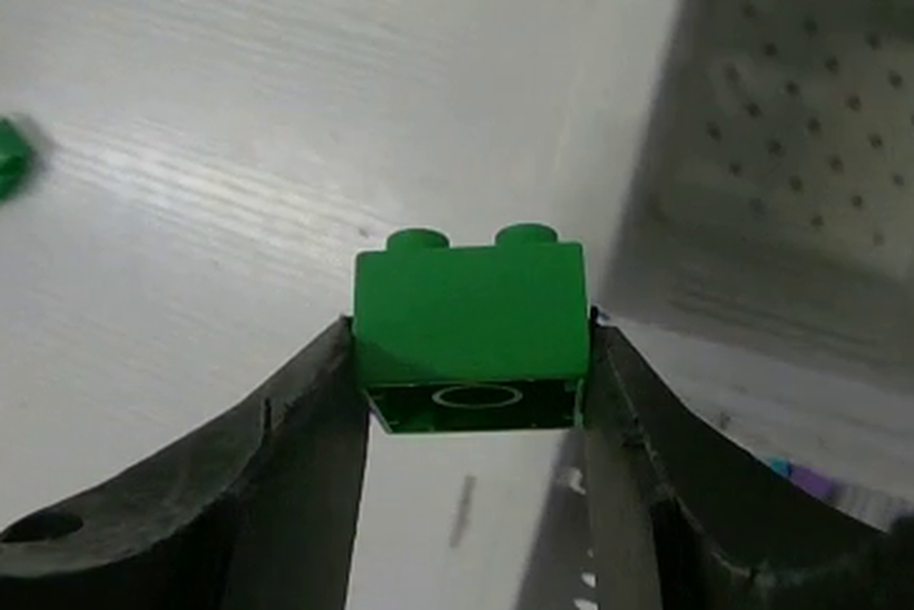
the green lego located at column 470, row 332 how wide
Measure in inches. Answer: About 1.2 inches.
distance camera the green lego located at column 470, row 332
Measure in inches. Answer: About 5.1 inches.
